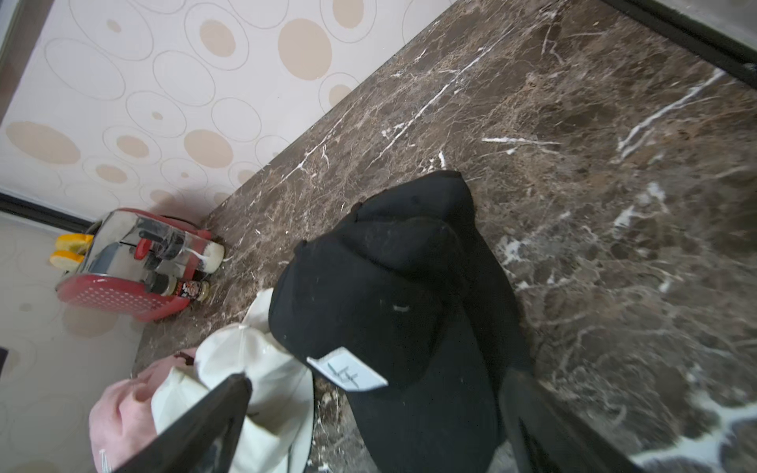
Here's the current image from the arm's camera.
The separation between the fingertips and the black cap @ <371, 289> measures 80 millimetres.
